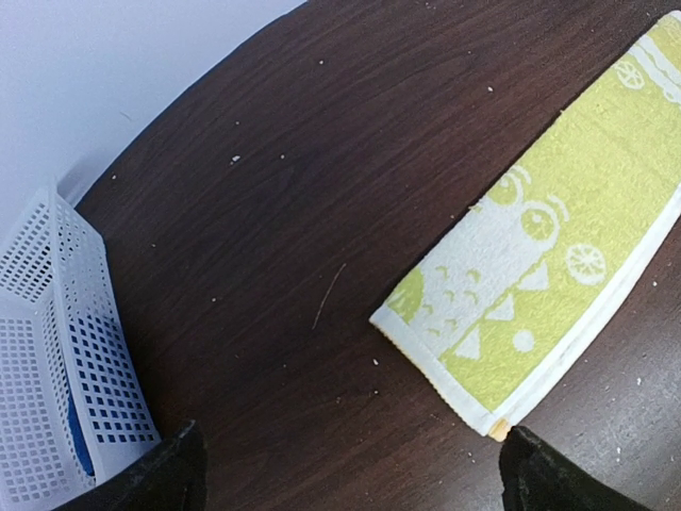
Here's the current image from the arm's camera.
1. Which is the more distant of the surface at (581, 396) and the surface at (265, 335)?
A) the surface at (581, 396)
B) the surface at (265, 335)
B)
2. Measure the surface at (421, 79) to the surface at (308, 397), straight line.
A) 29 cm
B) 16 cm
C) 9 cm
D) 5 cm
A)
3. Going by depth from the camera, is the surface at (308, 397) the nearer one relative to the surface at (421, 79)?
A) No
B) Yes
B)
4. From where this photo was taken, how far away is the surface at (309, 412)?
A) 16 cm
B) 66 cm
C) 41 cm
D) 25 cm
D)
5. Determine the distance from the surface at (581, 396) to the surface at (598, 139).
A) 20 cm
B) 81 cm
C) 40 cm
A)
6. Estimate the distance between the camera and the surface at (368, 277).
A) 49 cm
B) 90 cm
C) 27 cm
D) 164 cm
C)
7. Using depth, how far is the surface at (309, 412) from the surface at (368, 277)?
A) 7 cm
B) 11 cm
B)
